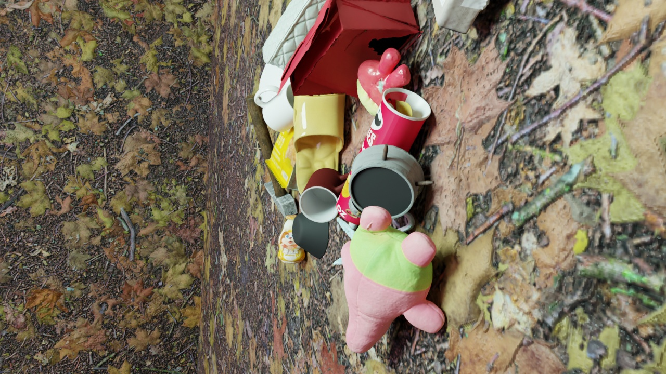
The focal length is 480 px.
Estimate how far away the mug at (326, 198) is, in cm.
86.8
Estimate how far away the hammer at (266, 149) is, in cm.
119.8
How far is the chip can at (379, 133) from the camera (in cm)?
71.9
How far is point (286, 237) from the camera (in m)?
1.075
